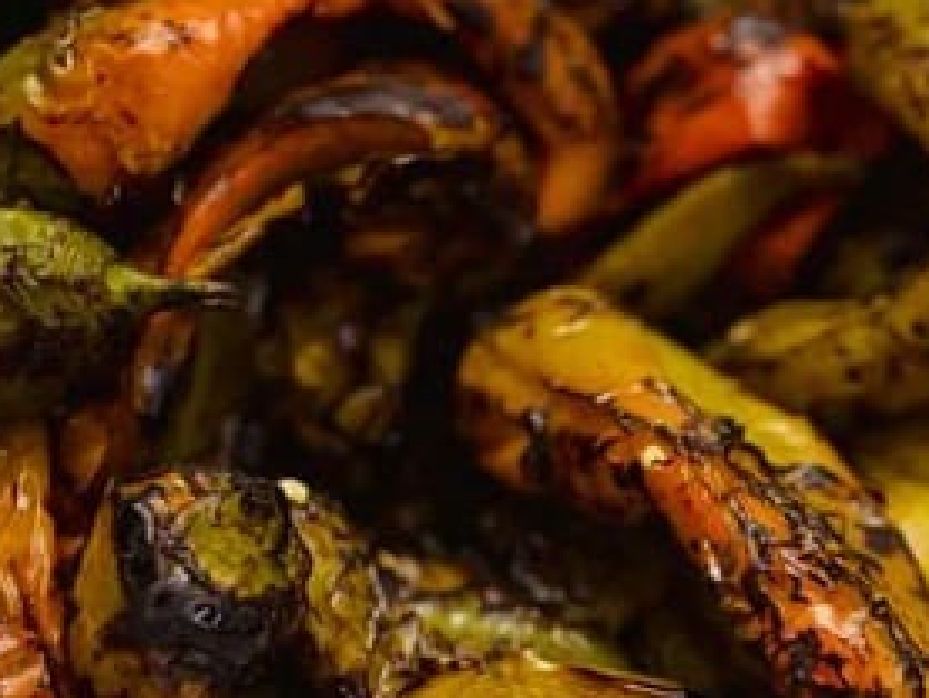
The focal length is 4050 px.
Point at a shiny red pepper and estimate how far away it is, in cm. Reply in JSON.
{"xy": [749, 115], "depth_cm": 62.7}
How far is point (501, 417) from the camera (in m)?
0.591
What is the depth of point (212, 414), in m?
0.605
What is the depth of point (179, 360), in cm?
58.5
